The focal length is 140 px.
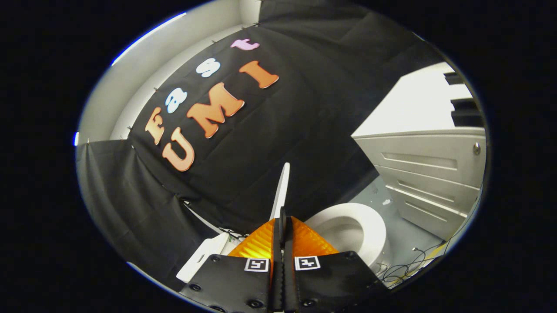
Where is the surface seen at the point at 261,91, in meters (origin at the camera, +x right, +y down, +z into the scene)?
(-0.139, -0.533, 0.832)

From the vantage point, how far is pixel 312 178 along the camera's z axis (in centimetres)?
96.2

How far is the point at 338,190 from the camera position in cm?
99.0

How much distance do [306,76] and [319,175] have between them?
804 millimetres

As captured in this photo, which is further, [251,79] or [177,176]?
[177,176]

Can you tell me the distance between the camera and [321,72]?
31.90 inches

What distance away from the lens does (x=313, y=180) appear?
0.96 metres

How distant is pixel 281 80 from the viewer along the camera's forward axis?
32.10 inches

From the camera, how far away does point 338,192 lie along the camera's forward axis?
994mm

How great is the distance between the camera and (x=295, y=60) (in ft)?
2.60

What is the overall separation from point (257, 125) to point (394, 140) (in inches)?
30.82

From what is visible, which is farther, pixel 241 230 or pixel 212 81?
pixel 241 230

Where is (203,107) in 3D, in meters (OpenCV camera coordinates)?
(-0.552, -0.441, 0.827)

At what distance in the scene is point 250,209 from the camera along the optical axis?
1.03m

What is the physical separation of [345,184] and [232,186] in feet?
2.73

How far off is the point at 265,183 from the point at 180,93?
1.10 meters
